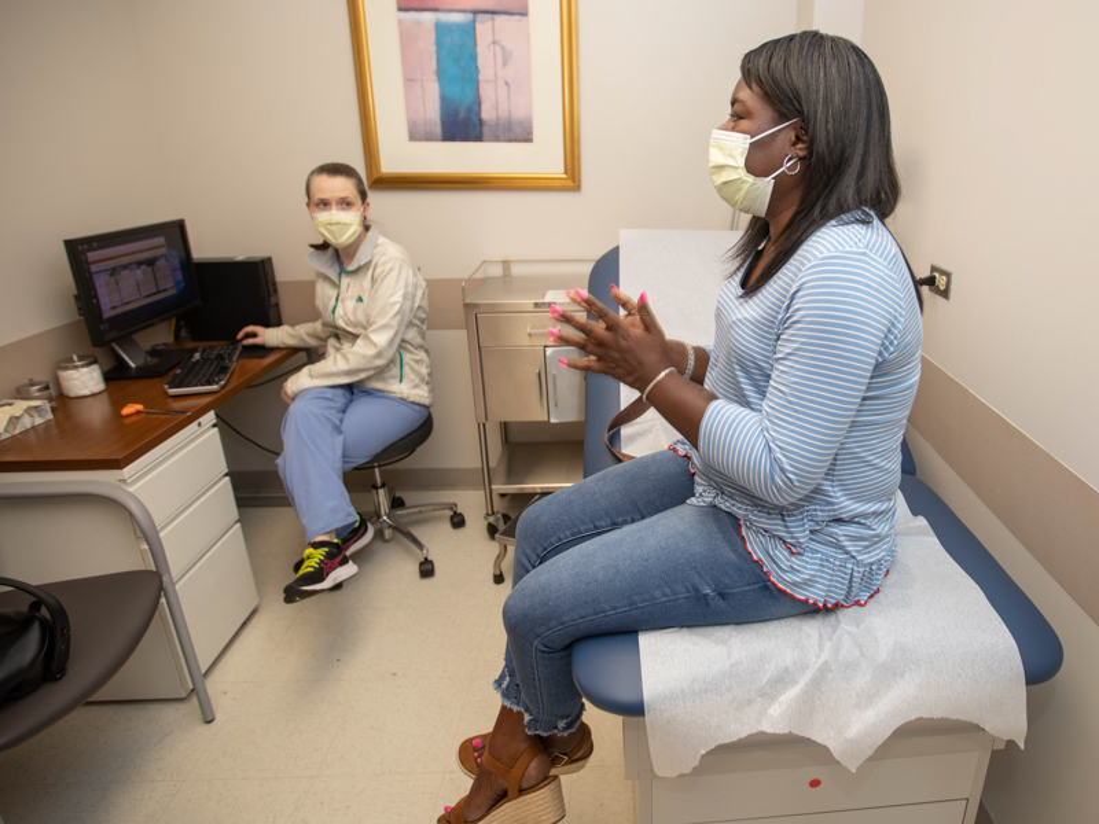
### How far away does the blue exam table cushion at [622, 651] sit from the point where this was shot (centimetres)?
Close to 153.9 centimetres.

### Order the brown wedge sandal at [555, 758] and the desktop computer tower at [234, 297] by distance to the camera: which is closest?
Closer: the brown wedge sandal

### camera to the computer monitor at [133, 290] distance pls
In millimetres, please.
2576 millimetres from the camera.

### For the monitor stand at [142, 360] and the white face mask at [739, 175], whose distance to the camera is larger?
The monitor stand sits farther back.

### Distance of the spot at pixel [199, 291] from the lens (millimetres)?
Looks like 2912 millimetres.

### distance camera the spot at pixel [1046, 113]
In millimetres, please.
Approximately 1680 millimetres.

